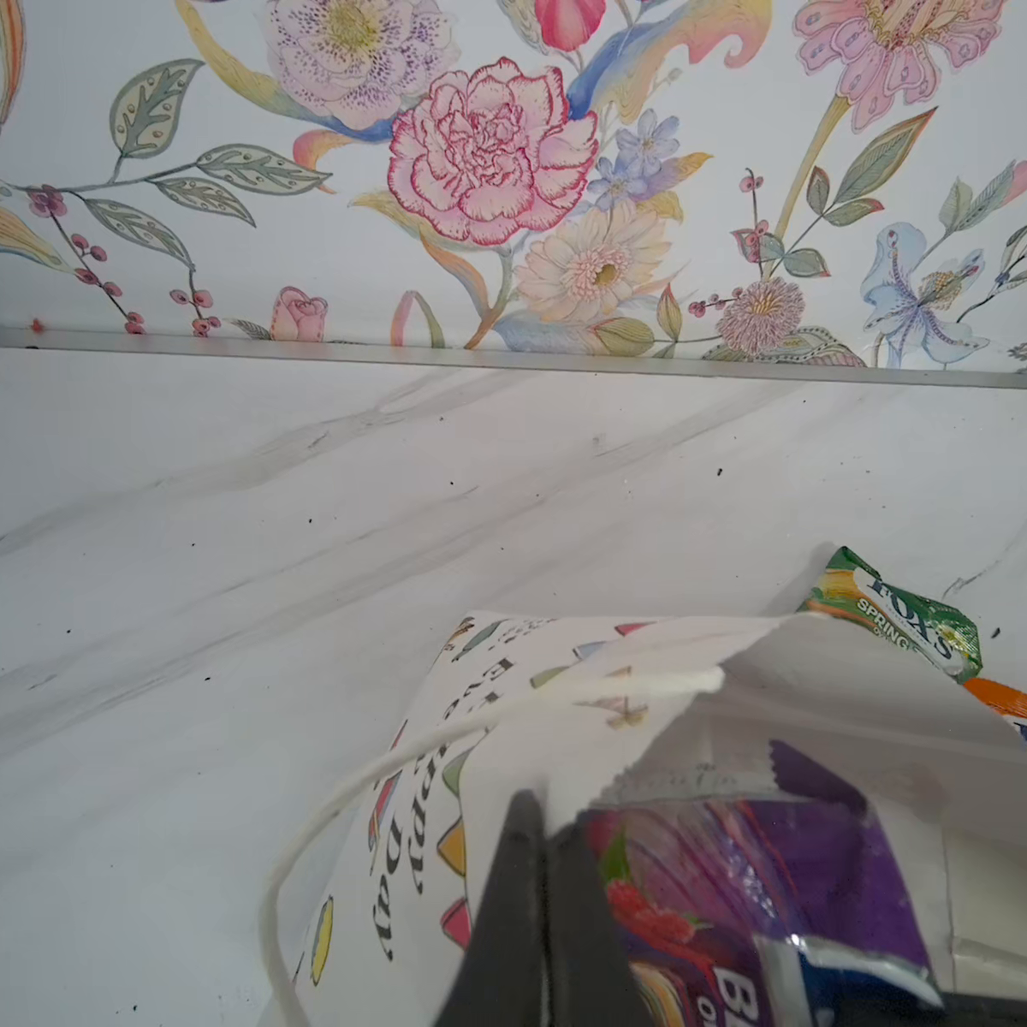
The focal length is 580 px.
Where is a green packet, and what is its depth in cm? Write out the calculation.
Location: (852, 593)
Opposite edges: (821, 577), (980, 650)
Apparent size = sqrt((980 - 821)^2 + (650 - 577)^2) = 175 px
Actual size: about 13.1 cm
Distance = focal length * actual size / apparent size = 580 * 13.1 / 175 = 43.4 cm
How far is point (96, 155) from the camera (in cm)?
39.5
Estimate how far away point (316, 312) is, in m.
0.515
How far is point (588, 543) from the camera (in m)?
0.457
